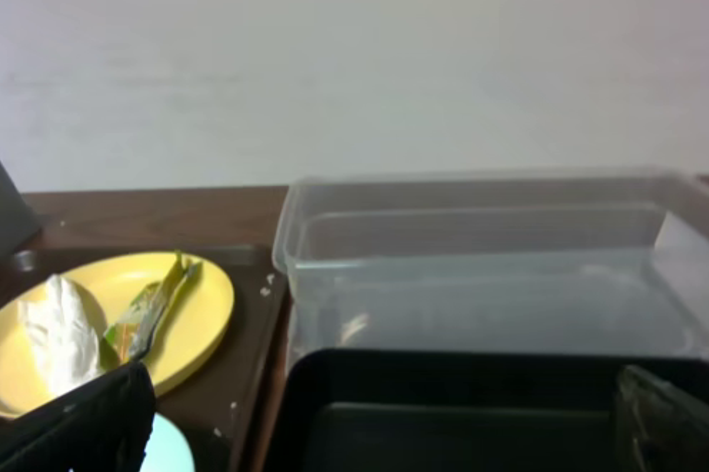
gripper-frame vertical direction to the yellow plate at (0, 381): down
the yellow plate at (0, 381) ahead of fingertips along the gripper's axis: 0.173 meters
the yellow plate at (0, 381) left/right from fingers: 0.261 meters left
